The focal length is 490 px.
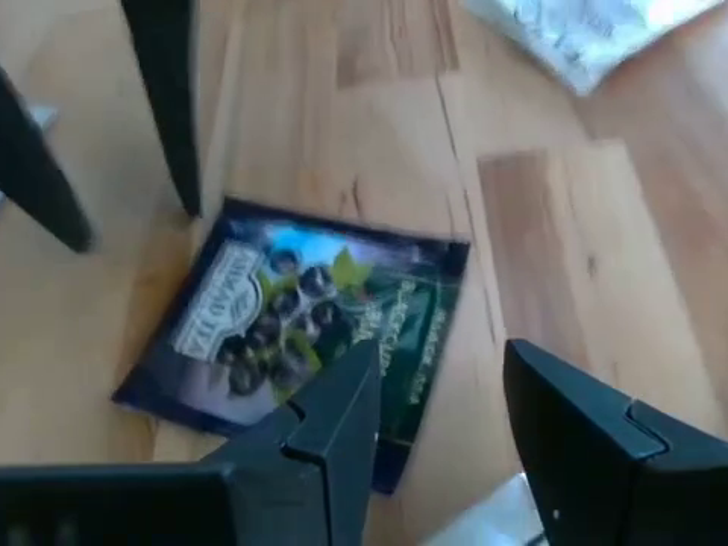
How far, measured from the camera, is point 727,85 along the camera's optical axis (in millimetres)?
144

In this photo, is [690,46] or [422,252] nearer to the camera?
[422,252]

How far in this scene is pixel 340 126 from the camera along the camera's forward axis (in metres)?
0.164

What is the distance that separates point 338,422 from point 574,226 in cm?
9.3

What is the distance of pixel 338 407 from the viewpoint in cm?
7.3

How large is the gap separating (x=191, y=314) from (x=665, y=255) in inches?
4.98

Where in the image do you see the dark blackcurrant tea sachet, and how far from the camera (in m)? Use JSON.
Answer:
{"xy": [294, 342], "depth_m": 0.128}

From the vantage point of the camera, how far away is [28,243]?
6.41 inches

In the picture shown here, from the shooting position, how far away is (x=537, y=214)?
0.440ft

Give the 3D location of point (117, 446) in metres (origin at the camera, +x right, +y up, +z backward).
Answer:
(-0.059, -0.042, -0.124)

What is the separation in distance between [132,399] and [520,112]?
0.139 metres

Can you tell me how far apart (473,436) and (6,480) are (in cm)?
9.1

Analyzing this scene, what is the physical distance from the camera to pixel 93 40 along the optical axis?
0.215 metres

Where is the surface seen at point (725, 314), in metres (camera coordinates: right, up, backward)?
(0.087, -0.010, -0.111)

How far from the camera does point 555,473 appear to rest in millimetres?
78

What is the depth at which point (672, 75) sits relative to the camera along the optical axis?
0.150 meters

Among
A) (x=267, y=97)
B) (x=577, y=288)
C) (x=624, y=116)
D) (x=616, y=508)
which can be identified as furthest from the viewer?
(x=267, y=97)

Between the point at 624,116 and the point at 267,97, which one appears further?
the point at 267,97
